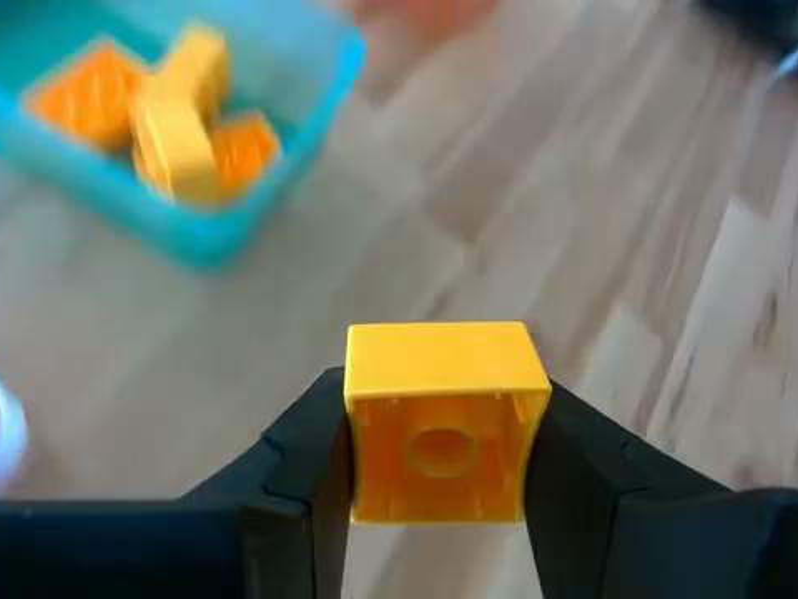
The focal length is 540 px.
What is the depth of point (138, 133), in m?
0.23
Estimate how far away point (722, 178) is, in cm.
38.3
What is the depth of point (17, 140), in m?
0.21
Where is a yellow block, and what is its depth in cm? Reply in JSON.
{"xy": [443, 415], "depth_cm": 8.5}
